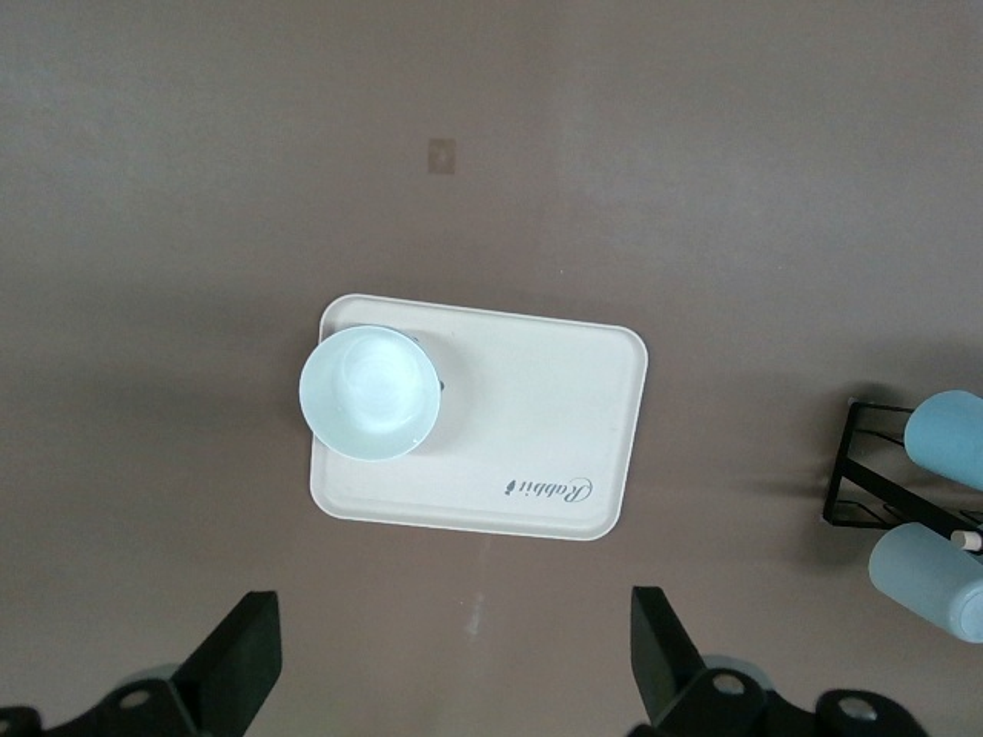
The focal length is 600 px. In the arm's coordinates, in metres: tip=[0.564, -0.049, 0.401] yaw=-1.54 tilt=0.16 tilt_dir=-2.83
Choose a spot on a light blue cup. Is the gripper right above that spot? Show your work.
Light blue cup: at (370, 384)
Going straight down, the gripper lands at: (466, 339)
Error right in the picture ≈ -0.089 m
Error up in the picture ≈ -0.036 m
Picture right, in the arm's axes = (cos(yaw), sin(yaw)) = (cos(-1.54), sin(-1.54)) = (0.031, -1.000)
Picture up, in the arm's axes = (-sin(yaw), cos(yaw)) = (1.000, 0.031)
Move = error right × picture right + error up × picture up = -0.089 × (0.031, -1.000) + (-0.036) × (1.000, 0.031) = (-0.039, 0.088) m
Target = tip + move = (0.564, -0.049) + (-0.039, 0.088) = (0.525, 0.039) m
Distance to move = √((-0.039)² + 0.088²) = 0.096 m
Lined up (within 0.02 m)? 0.096 ≥ 0.02, so no
